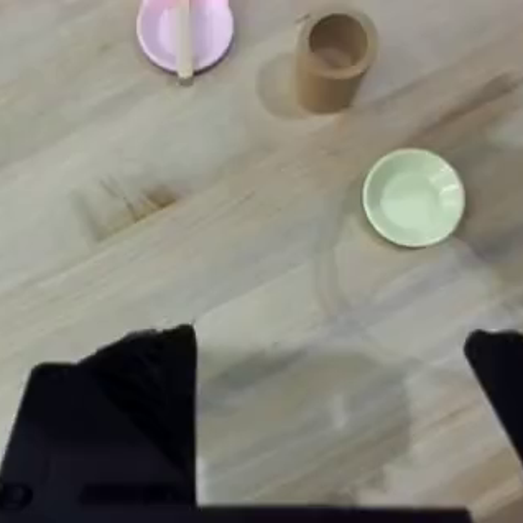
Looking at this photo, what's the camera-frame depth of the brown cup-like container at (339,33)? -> approx. 45.5 cm
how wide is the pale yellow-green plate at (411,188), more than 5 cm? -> yes
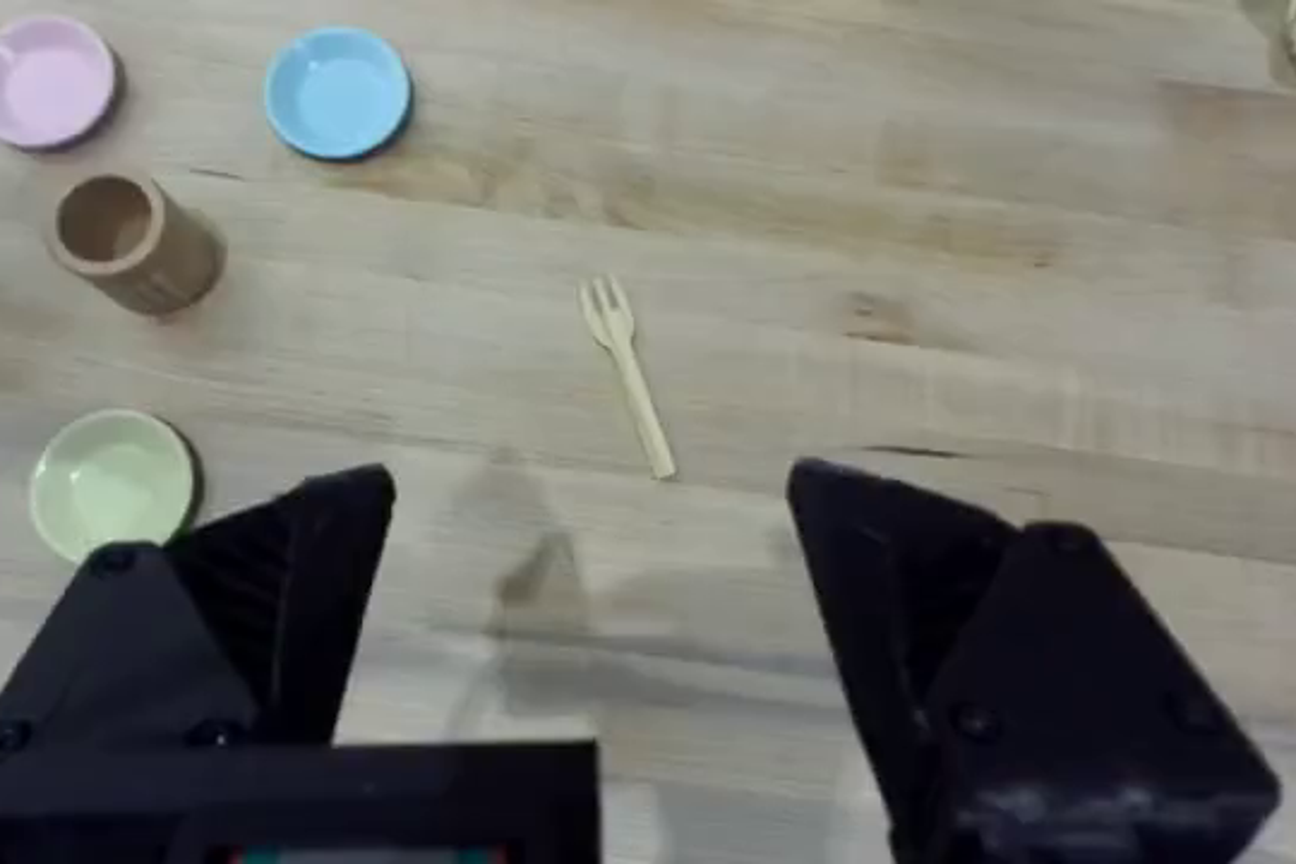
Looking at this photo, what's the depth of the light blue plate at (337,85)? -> approx. 49.1 cm
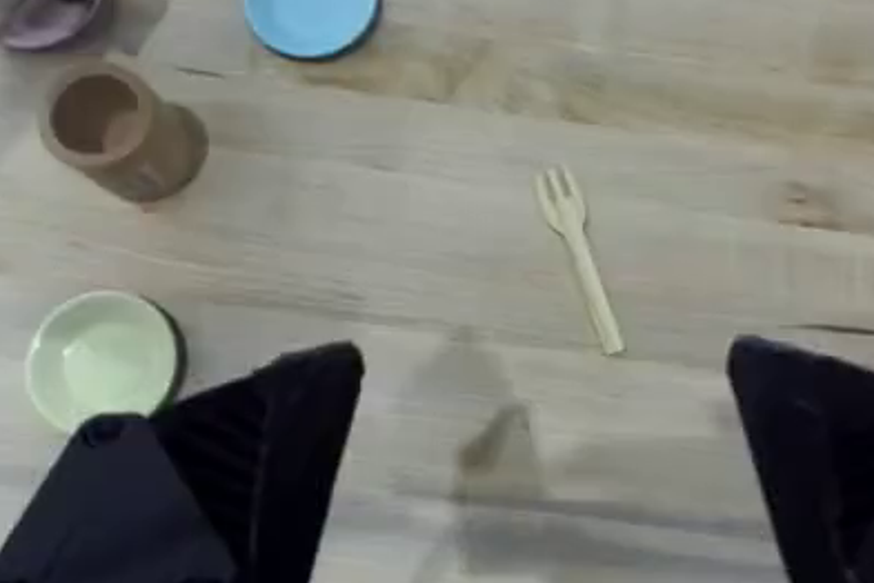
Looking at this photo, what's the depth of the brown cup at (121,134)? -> approx. 44.7 cm
